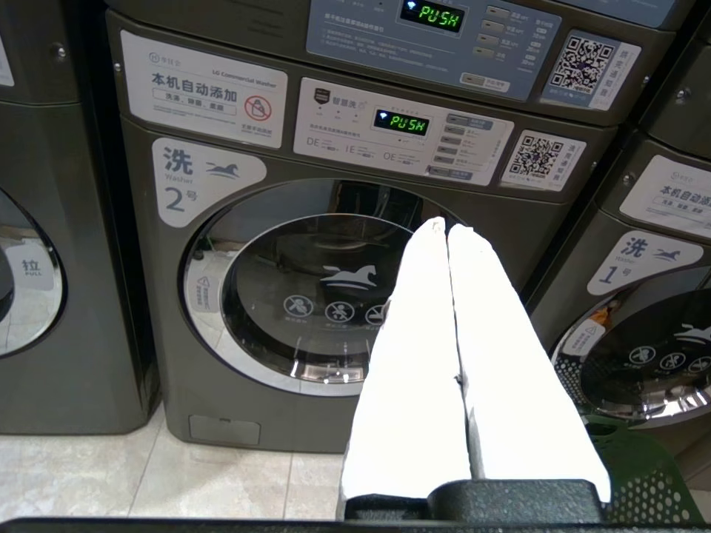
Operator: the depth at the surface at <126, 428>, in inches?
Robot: 48.0 inches
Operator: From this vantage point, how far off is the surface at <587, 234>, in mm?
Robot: 788 millimetres
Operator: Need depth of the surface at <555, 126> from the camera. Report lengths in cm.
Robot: 64.5 centimetres
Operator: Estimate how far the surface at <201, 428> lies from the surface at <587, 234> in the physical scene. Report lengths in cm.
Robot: 95.4 centimetres
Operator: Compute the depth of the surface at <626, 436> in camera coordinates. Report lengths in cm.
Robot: 111.4 centimetres
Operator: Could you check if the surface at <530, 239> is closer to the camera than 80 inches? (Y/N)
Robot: Y
